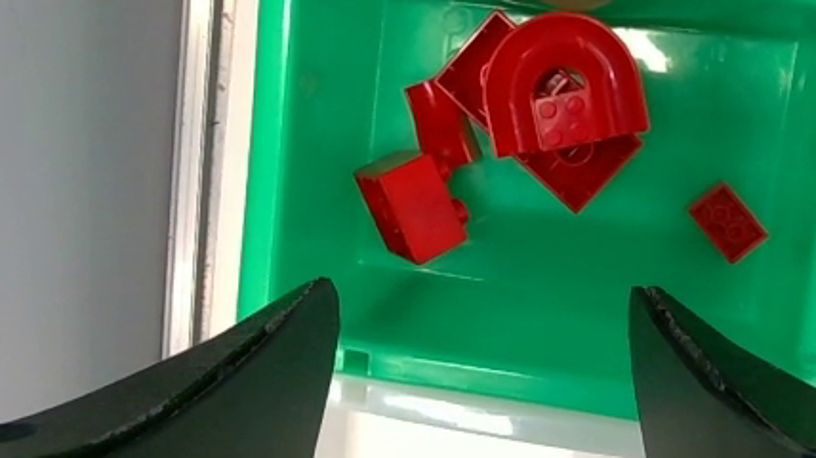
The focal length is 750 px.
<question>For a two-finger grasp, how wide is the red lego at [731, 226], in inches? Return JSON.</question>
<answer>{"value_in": 0.6}</answer>
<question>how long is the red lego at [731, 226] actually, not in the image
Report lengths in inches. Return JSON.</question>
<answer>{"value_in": 0.9}</answer>
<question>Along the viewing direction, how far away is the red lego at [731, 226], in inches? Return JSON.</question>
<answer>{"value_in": 9.8}</answer>
